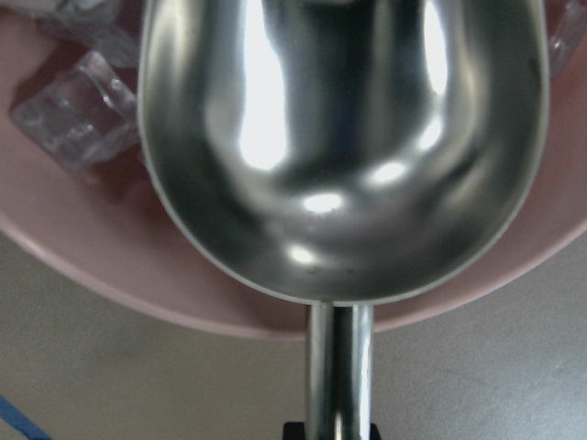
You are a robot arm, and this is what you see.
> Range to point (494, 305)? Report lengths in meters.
0.253 meters
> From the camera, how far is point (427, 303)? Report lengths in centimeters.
12.4 centimeters
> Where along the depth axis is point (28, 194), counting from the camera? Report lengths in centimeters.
10.2 centimeters
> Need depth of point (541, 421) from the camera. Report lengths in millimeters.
300 millimeters
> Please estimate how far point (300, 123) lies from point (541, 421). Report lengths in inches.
11.9 inches
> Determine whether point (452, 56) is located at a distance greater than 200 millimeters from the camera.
No
